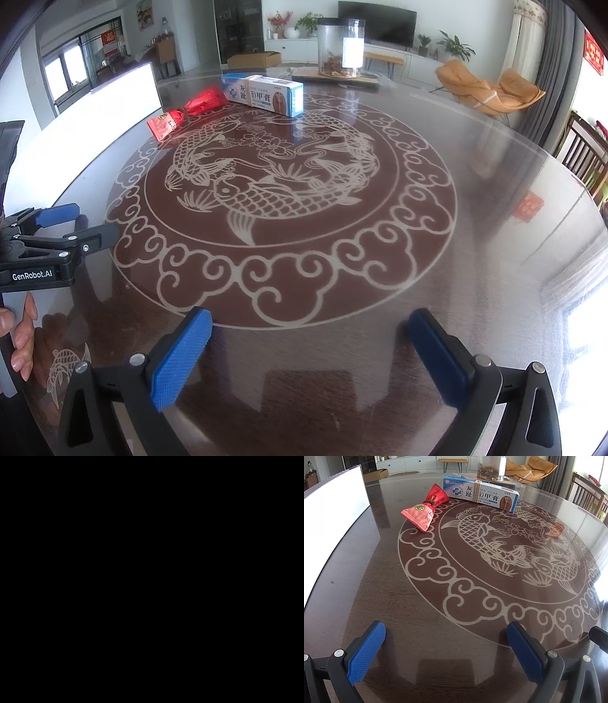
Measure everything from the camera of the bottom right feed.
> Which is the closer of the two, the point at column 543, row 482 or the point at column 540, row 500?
Should be the point at column 540, row 500.
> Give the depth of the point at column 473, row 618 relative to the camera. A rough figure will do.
5 inches.
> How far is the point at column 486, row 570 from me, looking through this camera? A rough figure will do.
I'd say 6 inches.
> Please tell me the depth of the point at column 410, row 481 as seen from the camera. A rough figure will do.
Depth: 14 inches.
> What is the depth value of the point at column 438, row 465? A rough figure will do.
Estimated at 80 inches.
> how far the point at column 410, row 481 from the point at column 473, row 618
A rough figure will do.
17 inches
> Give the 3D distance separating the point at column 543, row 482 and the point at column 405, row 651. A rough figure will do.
Approximately 117 inches.
